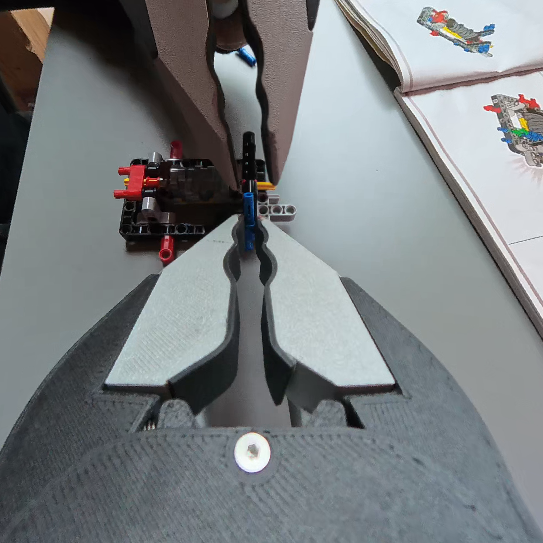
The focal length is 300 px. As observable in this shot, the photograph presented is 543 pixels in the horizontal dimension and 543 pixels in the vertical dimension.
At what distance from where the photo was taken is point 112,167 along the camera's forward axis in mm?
193

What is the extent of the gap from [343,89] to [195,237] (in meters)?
0.169

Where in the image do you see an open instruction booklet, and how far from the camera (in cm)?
(471, 9), 25.8 cm

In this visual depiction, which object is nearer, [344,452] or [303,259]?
[344,452]

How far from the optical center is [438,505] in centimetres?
4.9

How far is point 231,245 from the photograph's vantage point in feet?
0.356

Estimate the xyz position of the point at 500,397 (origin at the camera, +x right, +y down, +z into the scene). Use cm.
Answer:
(11.2, 6.0, 16.2)

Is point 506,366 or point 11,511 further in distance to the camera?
point 506,366

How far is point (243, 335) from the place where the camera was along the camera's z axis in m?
0.163

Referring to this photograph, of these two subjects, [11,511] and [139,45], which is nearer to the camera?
[11,511]

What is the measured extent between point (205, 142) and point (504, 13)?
310 mm

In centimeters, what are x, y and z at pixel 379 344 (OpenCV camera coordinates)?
(2.6, 1.7, 7.7)

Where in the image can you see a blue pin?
[248, 223]

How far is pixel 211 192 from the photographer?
16.1cm

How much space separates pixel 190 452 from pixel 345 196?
0.176 metres

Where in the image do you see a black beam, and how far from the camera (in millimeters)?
[248,154], 151 millimeters

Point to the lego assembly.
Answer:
[180, 185]

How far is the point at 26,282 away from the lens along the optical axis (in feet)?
0.539

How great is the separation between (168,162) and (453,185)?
0.182 meters

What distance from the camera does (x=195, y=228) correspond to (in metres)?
0.172

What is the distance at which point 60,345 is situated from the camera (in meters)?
0.155
